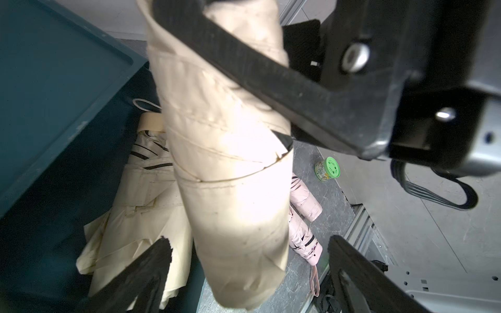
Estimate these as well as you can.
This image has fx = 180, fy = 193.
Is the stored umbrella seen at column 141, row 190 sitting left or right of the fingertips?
left
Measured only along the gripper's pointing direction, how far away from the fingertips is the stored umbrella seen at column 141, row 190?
0.057 metres
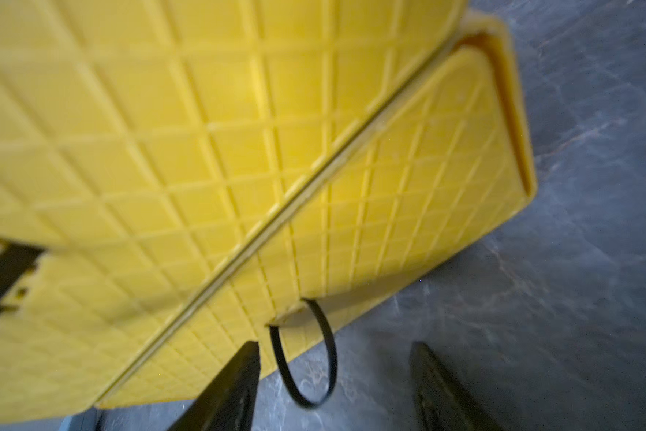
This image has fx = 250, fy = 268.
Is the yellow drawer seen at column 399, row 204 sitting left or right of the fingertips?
right
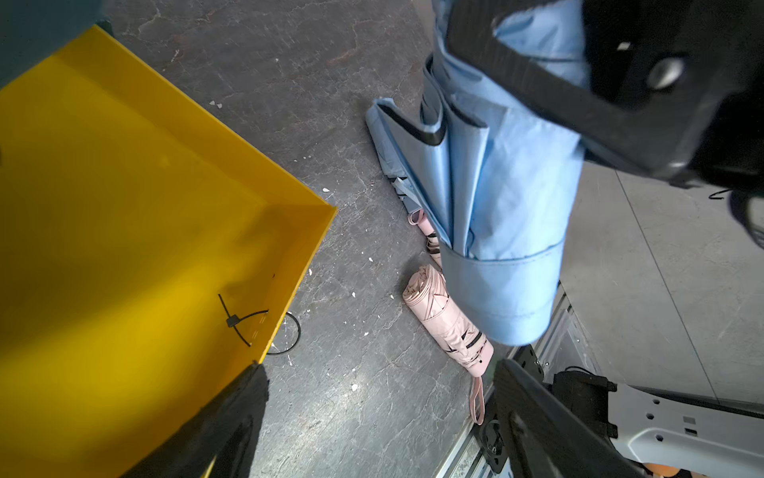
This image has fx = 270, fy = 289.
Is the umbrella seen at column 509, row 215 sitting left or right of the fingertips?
right
